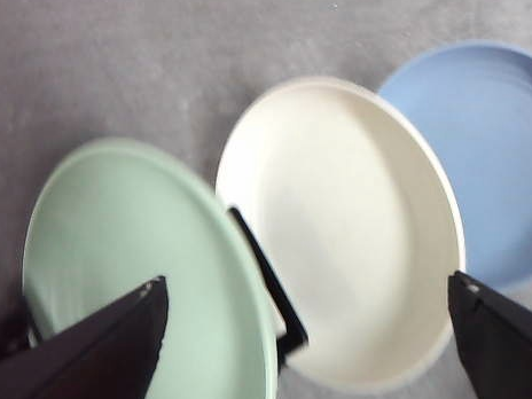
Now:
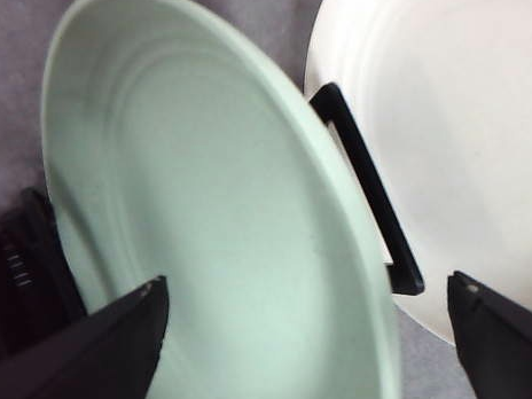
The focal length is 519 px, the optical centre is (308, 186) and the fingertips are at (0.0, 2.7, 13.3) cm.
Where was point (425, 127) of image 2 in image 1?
[299, 231]
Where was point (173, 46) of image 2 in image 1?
[133, 182]
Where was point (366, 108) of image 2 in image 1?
[259, 224]
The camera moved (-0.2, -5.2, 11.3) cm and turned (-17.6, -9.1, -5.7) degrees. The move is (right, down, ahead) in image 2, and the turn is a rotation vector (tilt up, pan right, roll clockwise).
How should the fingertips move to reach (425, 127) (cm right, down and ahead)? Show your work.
Match in image 1: (299, 231)
Lens distortion: small
Without the rotation = (299, 231) rotated by (17.6, 9.1, 5.7) degrees = (387, 72)
Parallax in y = 72 − 127 = -55 px
Pixels from centre = 72 − 186 = -114 px
Depth = (focal length × move down − pixels from centre × move ahead) ÷ parallax = (519 × (-5.2) − (-114) × 11.3) ÷ (-55) = (-2698.8 − (-1288.2)) ÷ (-55) = -1410.6 ÷ (-55) = 25.6 cm
Right of the camera = (x − centre x) × depth ÷ focal length = (425 − 308) × 25.6 ÷ 519 = 5.8 cm
Down from the camera = (y − centre y) × depth ÷ focal length = (127 − 186) × 25.6 ÷ 519 = -2.9 cm
From the fingertips = (right, down, depth) − fingertips = (5.8, -2.9, 25.6) − (0.0, 2.7, 13.3) = (5.8, -5.6, 12.3) cm
Between the fingers? no
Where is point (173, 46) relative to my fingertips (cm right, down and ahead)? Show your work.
Match in image 1: (133, 182)
Lens distortion: small
Without the rotation = (133, 182) rotated by (17.6, 9.1, 5.7) degrees = (224, 6)
Parallax in x = 224 − 173 = 51 px
Pixels from centre = 224 − 308 = -84 px
Depth = (focal length × move right − pixels from centre × move ahead) ÷ parallax = (519 × (-0.2) − (-84) × 11.3) ÷ 51 = (-103.8 − (-949.2)) ÷ 51 = 845.4 ÷ 51 = 16.6 cm
Right of the camera = (x − centre x) × depth ÷ focal length = (173 − 308) × 16.6 ÷ 519 = -4.3 cm
Down from the camera = (y − centre y) × depth ÷ focal length = (46 − 186) × 16.6 ÷ 519 = -4.5 cm
From the fingertips = (right, down, depth) − fingertips = (-4.3, -4.5, 16.6) − (0.0, 2.7, 13.3) = (-4.3, -7.2, 3.3) cm
Between the fingers? no
